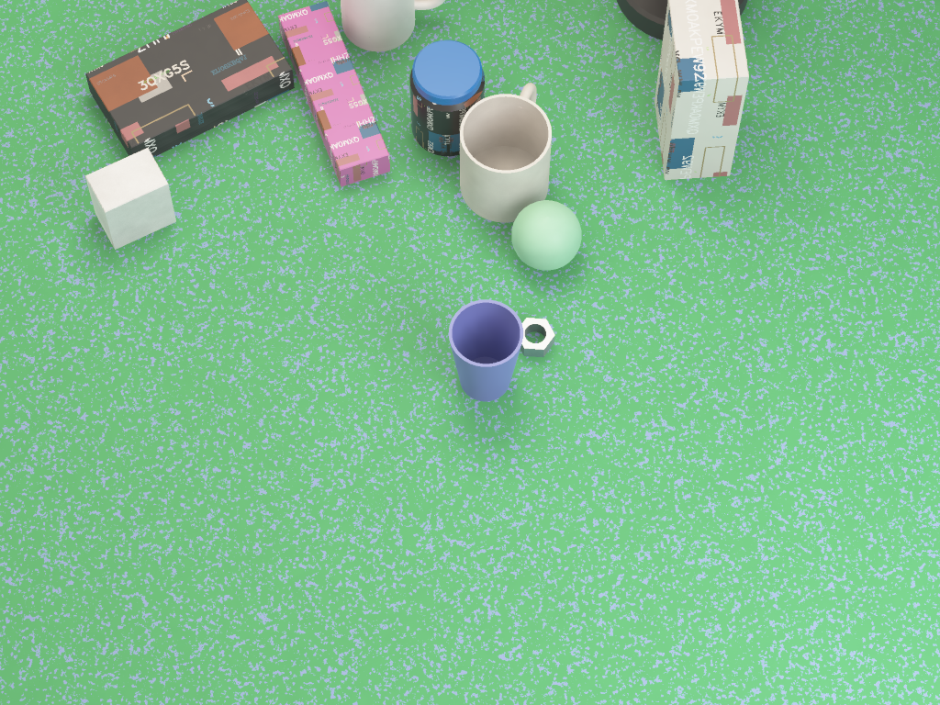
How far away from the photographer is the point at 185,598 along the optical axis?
7.304 ft

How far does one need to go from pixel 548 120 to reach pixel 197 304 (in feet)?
1.232

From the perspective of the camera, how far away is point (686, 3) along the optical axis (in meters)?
2.288

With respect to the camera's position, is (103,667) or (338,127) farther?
(338,127)

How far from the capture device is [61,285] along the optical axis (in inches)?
93.05

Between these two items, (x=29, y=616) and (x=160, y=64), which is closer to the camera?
(x=29, y=616)

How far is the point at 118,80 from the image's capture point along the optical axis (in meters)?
2.421

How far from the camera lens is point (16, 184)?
2.411 meters

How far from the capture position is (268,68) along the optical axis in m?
2.427

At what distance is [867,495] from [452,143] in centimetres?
52.3

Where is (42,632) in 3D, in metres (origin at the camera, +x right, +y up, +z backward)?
(-0.382, -0.250, -2.212)

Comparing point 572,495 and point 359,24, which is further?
point 359,24

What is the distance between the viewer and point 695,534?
88.76 inches

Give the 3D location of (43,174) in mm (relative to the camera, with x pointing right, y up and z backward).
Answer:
(-416, 173, -2416)

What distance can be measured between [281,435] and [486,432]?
0.191m

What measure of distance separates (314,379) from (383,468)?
112 millimetres

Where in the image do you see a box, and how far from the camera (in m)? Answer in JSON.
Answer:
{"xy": [131, 198], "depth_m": 2.319}

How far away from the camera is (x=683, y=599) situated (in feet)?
7.307
